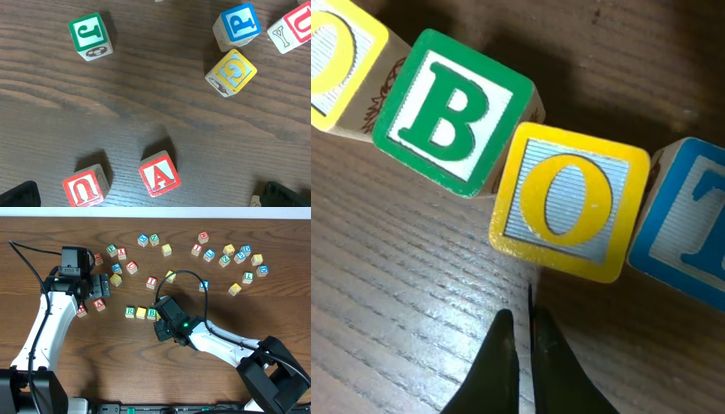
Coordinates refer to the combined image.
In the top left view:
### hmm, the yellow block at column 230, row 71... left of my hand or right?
Right.

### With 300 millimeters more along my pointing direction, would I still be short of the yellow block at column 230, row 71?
Nope.

